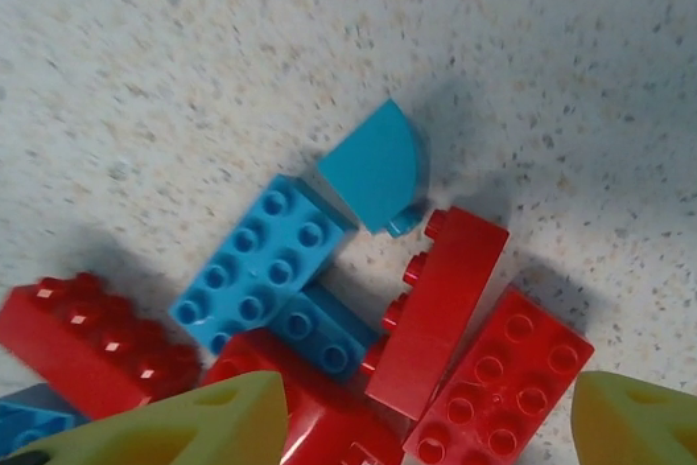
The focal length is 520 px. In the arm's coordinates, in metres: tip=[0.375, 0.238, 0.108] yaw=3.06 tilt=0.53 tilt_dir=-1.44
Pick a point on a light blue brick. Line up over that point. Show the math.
Light blue brick: at (288, 235)
Going straight down, the gripper lands at: (453, 332)
Offset right in the image ≈ -0.056 m
Offset up in the image ≈ 0.030 m
Image right, in the arm's axes = (cos(yaw), sin(yaw)) = (cos(3.06), sin(3.06)) = (-0.997, 0.082)
Image up, in the arm's axes = (-sin(yaw), cos(yaw)) = (-0.082, -0.997)
Move = offset right * image right + offset up * image up = -0.056 * (-0.997, 0.082) + 0.030 * (-0.082, -0.997) = (0.053, -0.035) m
Target = tip + move = (0.375, 0.238) + (0.053, -0.035) = (0.428, 0.203) m
Length of the move = sqrt(0.053^2 + (-0.035)^2) = 0.064 m
Already lined up (within 0.02 m)? 0.064 >= 0.02, so no
